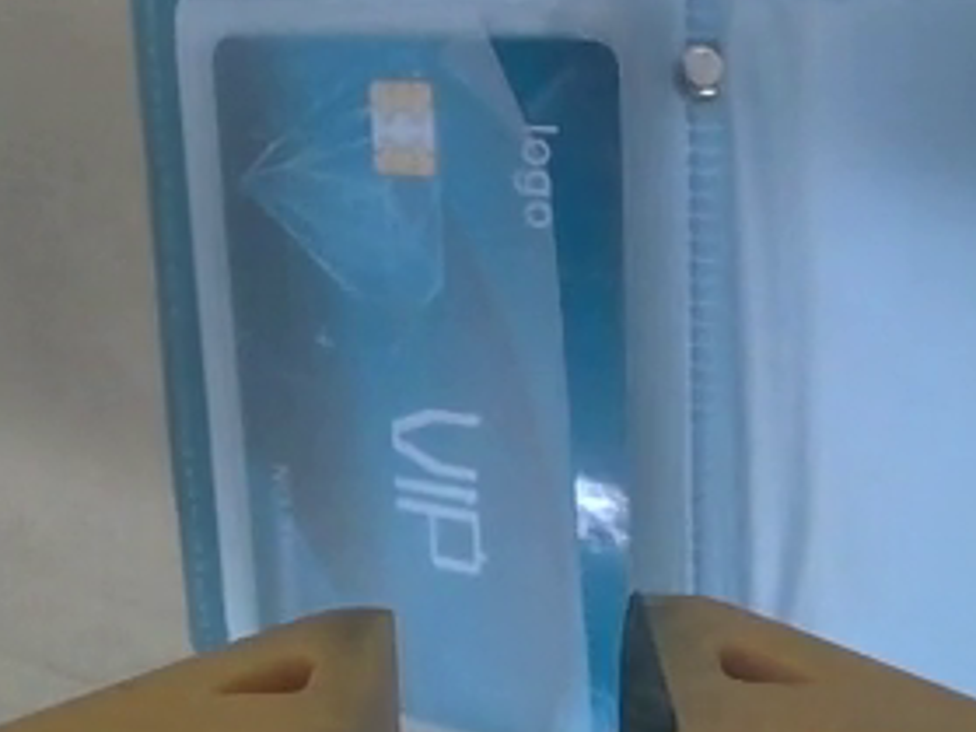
### So how far away from us is the blue credit card at <421, 183> in this picture, in mm?
163

### What's the biggest dimension of the blue credit card at <421, 183>, in mm?
89

